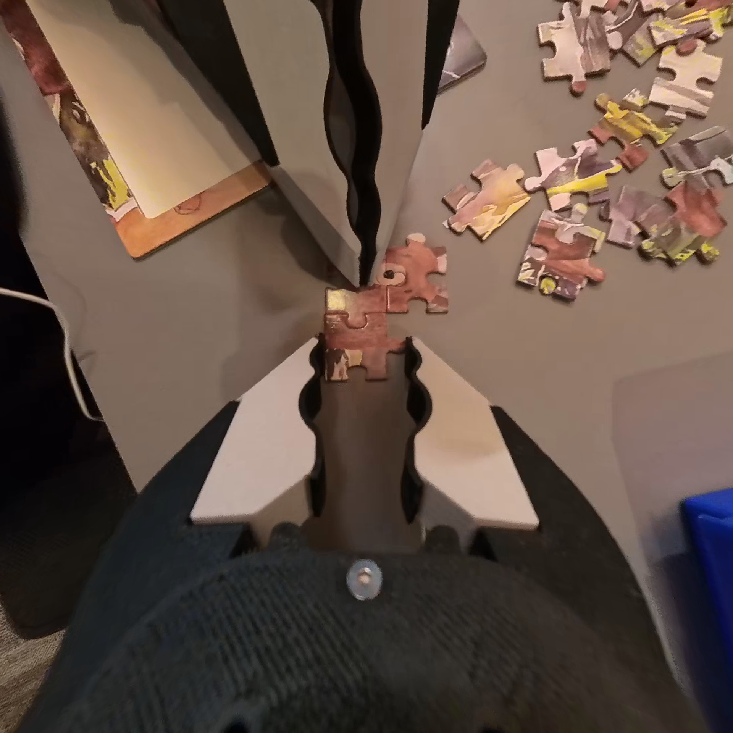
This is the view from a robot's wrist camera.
Could you check which is nearer to the camera, the spot at x=352, y=78 or the spot at x=468, y=39?
=> Should be the spot at x=352, y=78.
Could you check which is nearer to the camera, the spot at x=588, y=270 or the spot at x=428, y=487?
=> Should be the spot at x=428, y=487.
Quick check: how far is the spot at x=352, y=78 from the spot at x=698, y=460 (centimetres)?
=> Roughly 22.5 centimeters.
Checking: how far is the spot at x=428, y=487 from the spot at x=468, y=39 (centimetres)?
=> Approximately 22.9 centimeters.
